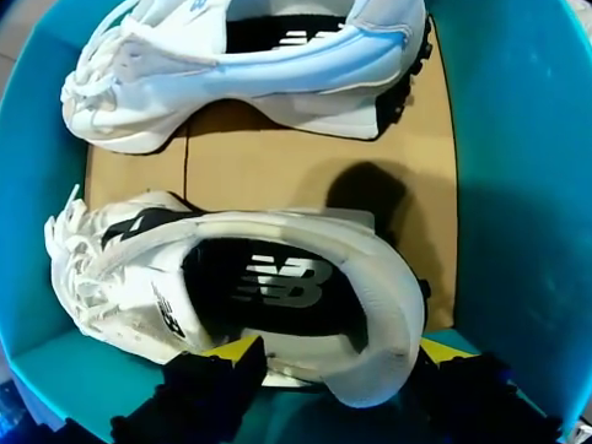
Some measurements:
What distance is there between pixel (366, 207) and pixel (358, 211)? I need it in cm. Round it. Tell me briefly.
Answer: Straight line: 1 cm.
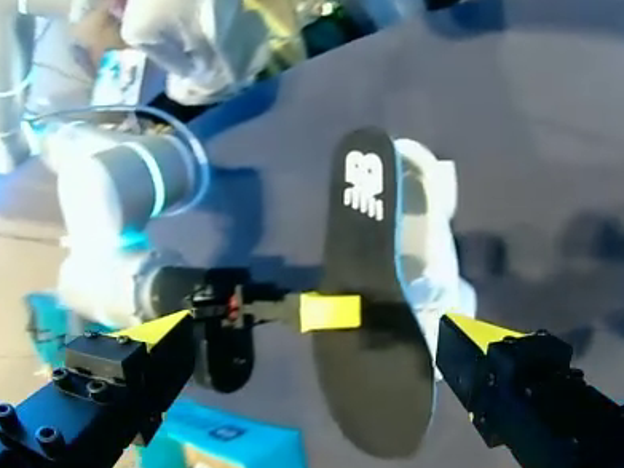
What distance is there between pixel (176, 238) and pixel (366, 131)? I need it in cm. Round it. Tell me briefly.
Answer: Straight line: 57 cm.
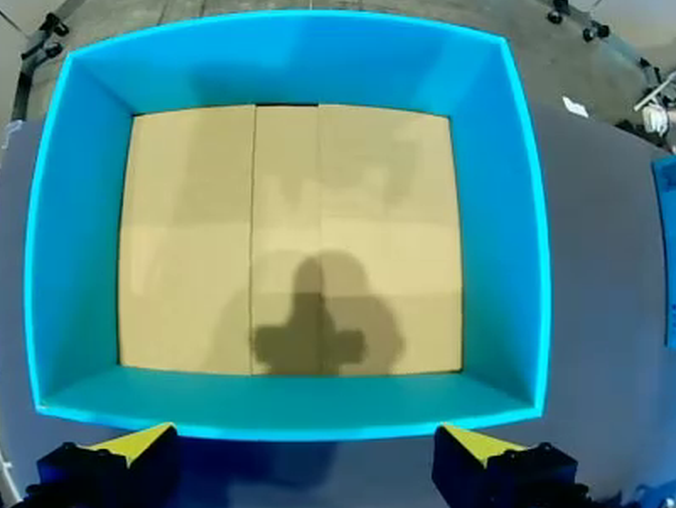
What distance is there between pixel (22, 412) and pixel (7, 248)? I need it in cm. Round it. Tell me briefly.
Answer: Straight line: 22 cm.
